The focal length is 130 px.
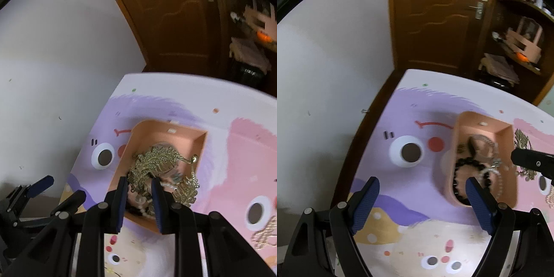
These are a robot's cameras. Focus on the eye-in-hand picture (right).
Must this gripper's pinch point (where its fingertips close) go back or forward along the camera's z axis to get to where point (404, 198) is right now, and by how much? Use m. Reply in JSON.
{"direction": "forward", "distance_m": 0.075}

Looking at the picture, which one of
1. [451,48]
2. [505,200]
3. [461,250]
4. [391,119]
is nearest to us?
[461,250]

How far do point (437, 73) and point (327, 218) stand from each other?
1.435 feet

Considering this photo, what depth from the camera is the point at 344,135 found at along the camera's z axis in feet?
2.678

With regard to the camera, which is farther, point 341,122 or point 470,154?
point 341,122

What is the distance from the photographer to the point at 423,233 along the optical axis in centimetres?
17.2

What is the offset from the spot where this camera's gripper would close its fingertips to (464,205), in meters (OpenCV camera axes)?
(0.063, 0.055, 0.030)

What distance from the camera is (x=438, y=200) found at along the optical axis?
201 millimetres

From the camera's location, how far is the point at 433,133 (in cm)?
27.0

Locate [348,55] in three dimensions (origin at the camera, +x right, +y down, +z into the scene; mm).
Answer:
(-421, -514, 612)

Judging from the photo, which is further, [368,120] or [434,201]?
[368,120]

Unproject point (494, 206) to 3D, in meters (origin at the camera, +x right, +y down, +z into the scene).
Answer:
(0.051, 0.044, 0.066)

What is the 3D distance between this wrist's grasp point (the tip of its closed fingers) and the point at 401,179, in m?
0.102

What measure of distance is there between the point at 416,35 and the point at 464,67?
61.1cm

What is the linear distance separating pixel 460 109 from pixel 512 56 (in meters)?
0.662

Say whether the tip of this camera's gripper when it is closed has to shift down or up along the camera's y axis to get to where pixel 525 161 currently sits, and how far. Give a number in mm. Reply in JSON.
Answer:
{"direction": "up", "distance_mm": 18}

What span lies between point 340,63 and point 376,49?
1.466ft

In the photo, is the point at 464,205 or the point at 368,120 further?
the point at 368,120

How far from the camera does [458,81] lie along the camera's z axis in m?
0.365

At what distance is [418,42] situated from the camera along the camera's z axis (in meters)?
1.065

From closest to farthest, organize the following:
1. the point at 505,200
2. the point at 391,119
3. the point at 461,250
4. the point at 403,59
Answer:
the point at 461,250
the point at 505,200
the point at 391,119
the point at 403,59

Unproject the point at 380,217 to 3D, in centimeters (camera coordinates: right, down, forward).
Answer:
(-6.0, 13.2, 18.5)

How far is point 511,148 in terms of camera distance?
0.704ft

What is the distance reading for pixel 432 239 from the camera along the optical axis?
0.546 feet

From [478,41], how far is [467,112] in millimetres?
1179

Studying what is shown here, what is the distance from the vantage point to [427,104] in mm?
312

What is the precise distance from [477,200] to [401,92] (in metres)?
0.315
